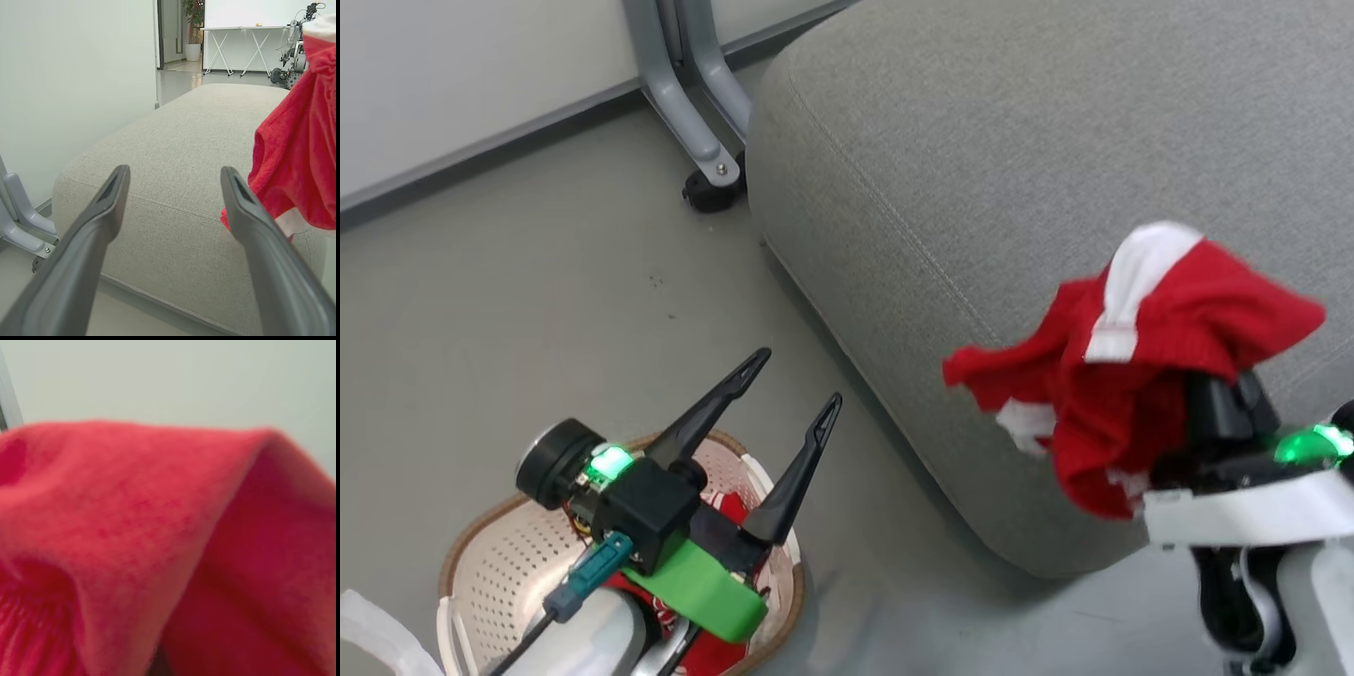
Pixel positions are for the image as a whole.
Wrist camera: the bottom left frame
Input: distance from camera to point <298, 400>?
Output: 103.0 centimetres.
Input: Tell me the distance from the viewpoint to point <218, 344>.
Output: 90.6 centimetres.
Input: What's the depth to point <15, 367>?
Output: 71.9 centimetres.
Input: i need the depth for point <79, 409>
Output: 79.1 centimetres.
